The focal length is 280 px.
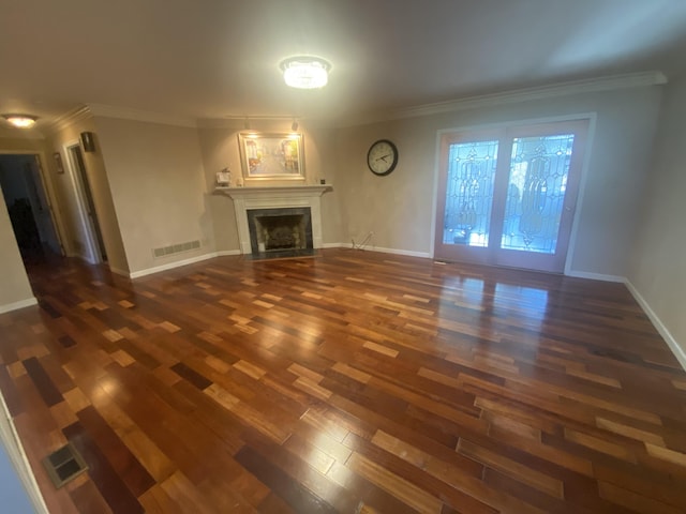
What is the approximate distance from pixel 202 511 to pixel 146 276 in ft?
13.2

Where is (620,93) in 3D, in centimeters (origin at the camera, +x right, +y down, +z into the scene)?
(316, -187, 322)

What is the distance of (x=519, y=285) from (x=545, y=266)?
2.52ft

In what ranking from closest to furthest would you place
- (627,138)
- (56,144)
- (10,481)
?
(10,481) < (627,138) < (56,144)

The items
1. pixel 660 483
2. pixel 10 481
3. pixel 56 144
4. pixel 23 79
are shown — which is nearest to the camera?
pixel 10 481

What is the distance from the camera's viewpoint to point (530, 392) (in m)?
1.84

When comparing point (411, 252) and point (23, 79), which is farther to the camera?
point (411, 252)

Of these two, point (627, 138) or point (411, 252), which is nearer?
point (627, 138)

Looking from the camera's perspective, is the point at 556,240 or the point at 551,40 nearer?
the point at 551,40

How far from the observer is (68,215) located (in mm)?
5422

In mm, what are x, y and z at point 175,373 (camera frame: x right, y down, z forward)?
(-1243, 862, 2090)

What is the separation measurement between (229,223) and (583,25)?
5199 mm

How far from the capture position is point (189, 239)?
498cm

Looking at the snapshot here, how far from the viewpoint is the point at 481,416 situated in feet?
5.46

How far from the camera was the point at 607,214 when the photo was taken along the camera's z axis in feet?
11.5

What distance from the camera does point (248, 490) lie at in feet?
4.26

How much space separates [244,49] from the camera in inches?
92.0

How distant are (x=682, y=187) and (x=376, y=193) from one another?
3629mm

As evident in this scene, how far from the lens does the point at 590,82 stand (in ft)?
10.8

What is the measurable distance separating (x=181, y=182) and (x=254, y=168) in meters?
1.23

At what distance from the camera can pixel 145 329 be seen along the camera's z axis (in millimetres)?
2729

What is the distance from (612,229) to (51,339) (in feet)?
20.3

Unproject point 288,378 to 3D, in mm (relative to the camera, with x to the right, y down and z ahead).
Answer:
(-386, 867, 2010)
